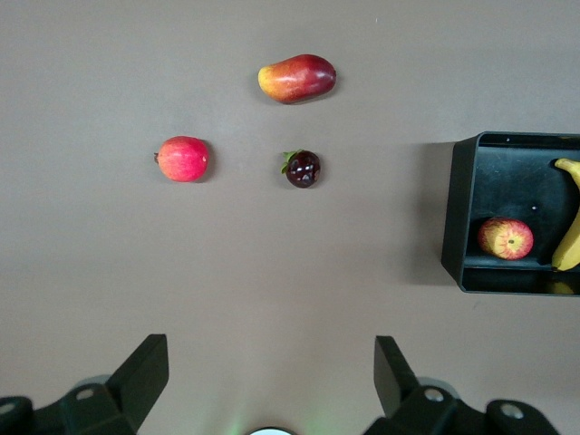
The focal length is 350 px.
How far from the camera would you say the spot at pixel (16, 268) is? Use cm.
66.6
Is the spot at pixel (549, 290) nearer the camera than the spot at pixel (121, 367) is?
no
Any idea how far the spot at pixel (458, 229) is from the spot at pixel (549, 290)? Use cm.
17.1
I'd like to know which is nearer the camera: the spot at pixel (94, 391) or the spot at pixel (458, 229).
spot at pixel (94, 391)
